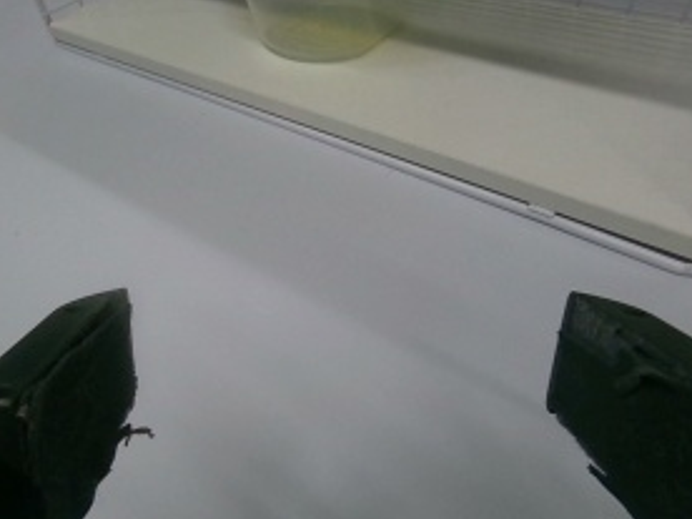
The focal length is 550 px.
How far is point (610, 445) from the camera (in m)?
0.079
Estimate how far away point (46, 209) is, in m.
0.253
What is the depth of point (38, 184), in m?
0.266
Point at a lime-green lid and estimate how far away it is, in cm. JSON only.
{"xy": [317, 26], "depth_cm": 26.9}
